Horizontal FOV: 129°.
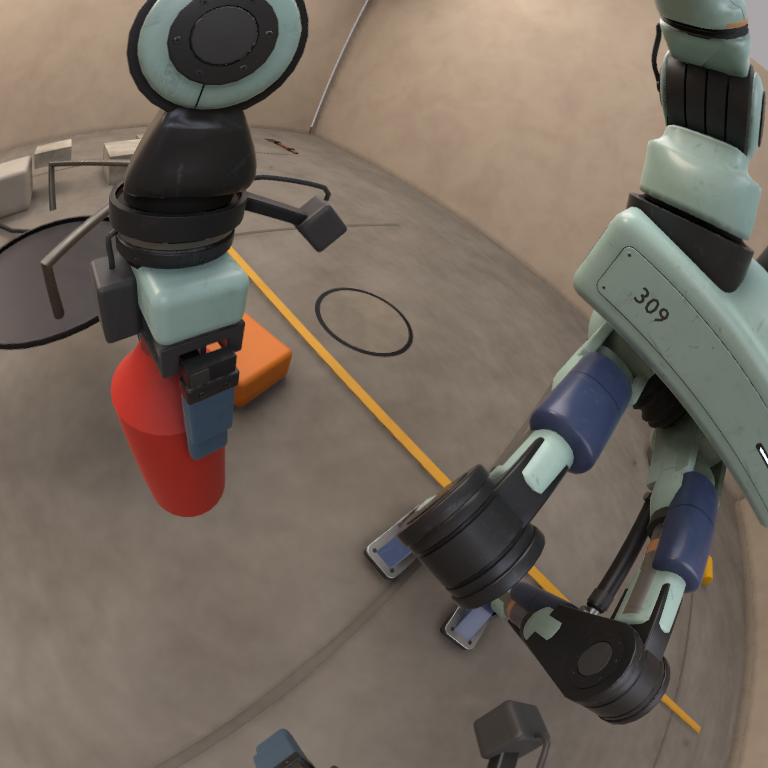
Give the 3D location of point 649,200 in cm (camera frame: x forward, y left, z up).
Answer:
(23.2, -26.3, 18.2)

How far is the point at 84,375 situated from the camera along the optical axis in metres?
0.510

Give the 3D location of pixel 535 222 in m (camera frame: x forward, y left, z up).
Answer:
(2.065, -1.068, 1.139)

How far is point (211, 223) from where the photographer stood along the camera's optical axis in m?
0.120

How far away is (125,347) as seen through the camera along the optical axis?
596 mm

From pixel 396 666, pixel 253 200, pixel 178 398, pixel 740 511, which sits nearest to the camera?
pixel 253 200

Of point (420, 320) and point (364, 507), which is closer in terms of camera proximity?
point (364, 507)

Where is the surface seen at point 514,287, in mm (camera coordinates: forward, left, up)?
(1778, -734, 543)

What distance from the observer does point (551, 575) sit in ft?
2.115

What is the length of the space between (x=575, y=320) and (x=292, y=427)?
196.0cm

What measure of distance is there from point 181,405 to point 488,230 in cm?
259.2

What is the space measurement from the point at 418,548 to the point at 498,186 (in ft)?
8.515

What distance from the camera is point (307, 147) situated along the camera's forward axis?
237.1 cm

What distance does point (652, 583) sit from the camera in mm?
211

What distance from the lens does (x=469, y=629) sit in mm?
477

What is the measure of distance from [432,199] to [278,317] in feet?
7.282

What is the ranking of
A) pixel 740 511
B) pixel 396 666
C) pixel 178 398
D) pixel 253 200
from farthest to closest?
pixel 740 511
pixel 396 666
pixel 178 398
pixel 253 200

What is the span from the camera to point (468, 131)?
6.753ft

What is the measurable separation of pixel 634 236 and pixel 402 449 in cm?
60.9

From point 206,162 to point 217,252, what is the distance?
0.153 feet

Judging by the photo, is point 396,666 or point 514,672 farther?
point 514,672

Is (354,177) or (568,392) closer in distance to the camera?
(568,392)

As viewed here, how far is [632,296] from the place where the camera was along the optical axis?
23.3 centimetres
